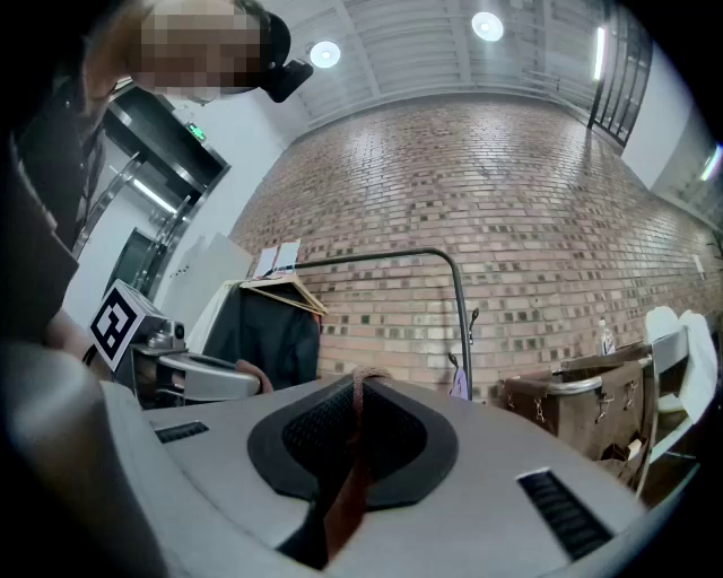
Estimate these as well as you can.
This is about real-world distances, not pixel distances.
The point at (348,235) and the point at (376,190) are 0.5 m apart.
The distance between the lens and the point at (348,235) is 1.1 m.
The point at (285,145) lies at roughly 2.8 m from the camera.
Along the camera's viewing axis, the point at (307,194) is 1.5 m out.
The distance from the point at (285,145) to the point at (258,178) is 1.2 m.
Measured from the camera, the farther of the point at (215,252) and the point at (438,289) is the point at (215,252).
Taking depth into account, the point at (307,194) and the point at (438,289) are 1.5 m apart.
